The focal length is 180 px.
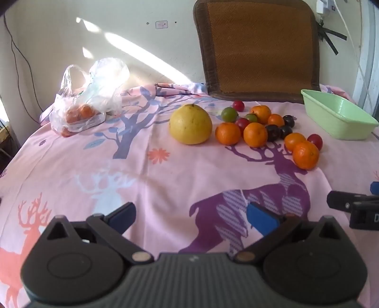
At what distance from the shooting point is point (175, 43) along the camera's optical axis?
413 mm

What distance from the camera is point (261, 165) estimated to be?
8.75 inches

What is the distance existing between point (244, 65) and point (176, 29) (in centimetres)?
22.0

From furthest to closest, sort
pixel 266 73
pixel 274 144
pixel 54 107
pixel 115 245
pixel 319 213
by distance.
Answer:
1. pixel 266 73
2. pixel 54 107
3. pixel 274 144
4. pixel 319 213
5. pixel 115 245

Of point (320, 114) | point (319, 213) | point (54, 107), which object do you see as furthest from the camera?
point (54, 107)

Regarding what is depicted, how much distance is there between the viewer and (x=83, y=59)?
1.328ft

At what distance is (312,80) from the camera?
0.444 metres

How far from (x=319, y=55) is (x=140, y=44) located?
1.913 feet

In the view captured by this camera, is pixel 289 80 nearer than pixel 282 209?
No

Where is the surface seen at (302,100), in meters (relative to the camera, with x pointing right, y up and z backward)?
(0.317, 0.183, -0.420)

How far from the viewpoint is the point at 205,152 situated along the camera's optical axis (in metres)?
0.250

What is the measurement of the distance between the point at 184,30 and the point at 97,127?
1.130 feet

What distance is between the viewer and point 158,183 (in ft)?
0.687

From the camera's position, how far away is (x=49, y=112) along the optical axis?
0.410 meters

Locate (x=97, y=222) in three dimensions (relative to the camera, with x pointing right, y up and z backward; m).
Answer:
(-0.052, -0.032, -0.081)

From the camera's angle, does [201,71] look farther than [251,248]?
Yes

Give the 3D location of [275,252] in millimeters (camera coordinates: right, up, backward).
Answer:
(32, -35, -58)

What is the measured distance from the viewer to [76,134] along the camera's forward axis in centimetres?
32.6

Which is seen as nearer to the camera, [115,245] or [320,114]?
[115,245]

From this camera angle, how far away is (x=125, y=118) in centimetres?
35.8

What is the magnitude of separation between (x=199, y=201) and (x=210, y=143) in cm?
10.8

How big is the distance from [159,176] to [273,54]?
1.554 feet

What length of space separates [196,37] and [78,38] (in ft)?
1.221
